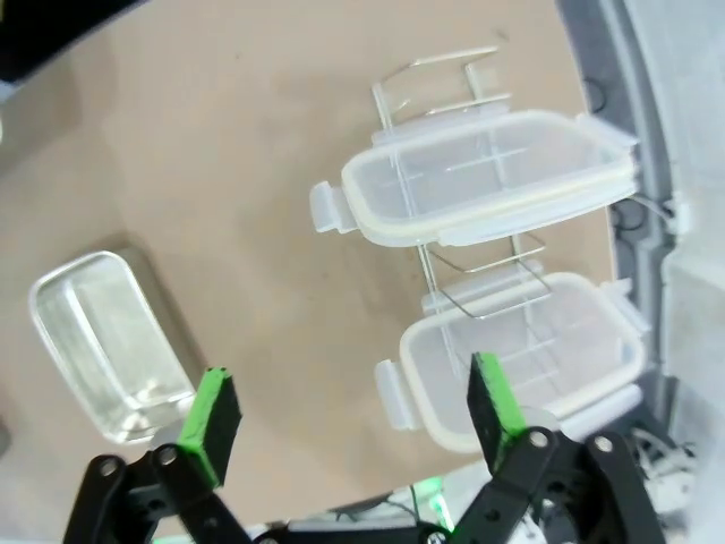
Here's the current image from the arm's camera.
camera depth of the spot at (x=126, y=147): 314 millimetres
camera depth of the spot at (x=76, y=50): 276 millimetres
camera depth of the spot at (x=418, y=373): 321 millimetres
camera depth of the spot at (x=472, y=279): 386 millimetres
